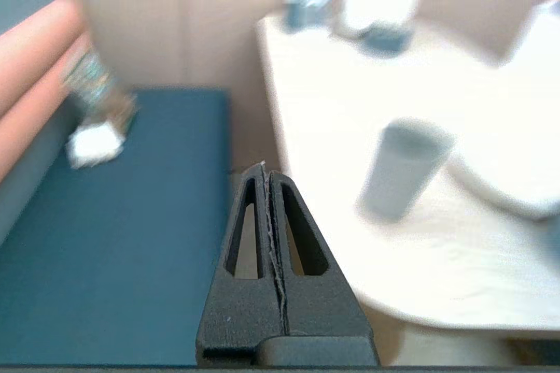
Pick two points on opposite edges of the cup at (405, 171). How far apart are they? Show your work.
True size ≈ 6.8 cm
Opposite edges: (374, 160), (429, 180)
Size in pixels = sqrt((429 - 374)^2 + (180 - 160)^2) = 59 px
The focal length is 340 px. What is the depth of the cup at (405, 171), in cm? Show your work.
Distance = focal length * true size / size in pixels = 340 * 6.8 / 59 = 39.2 cm
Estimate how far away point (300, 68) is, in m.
0.86
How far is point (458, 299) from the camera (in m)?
0.39
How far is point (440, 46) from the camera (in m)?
1.03
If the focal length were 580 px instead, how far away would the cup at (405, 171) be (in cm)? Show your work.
Distance = focal length * true size / size in pixels = 580 * 6.8 / 59 = 66.8 cm
